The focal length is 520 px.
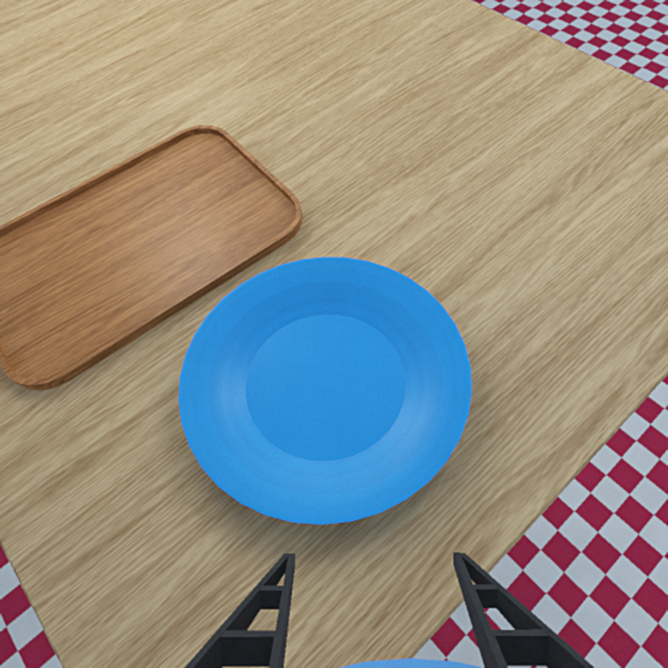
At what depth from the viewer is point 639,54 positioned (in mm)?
1710

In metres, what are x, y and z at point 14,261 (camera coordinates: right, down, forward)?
(-0.294, -0.066, 0.481)

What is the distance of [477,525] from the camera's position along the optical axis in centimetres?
34.3

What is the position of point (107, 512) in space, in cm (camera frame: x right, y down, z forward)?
(-15.7, 12.4, 36.3)

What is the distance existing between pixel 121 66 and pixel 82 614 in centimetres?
59.5

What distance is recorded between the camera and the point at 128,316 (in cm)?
44.2

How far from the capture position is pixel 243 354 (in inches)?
16.20

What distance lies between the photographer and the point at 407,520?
1.139 feet

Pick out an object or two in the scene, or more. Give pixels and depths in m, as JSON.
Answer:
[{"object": "tray", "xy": [133, 251], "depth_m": 0.478}, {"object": "plate", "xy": [325, 390], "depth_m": 0.394}]

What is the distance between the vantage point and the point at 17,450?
0.391 metres

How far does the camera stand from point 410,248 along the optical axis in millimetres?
463

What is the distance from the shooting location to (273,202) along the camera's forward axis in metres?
0.498

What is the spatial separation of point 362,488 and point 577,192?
0.341 metres

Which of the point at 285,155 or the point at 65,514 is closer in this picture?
the point at 65,514

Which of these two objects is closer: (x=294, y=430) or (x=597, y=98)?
(x=294, y=430)

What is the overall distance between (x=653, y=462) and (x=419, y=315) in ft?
2.960

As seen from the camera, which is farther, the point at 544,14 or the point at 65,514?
the point at 544,14

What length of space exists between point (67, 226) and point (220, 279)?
0.174 meters
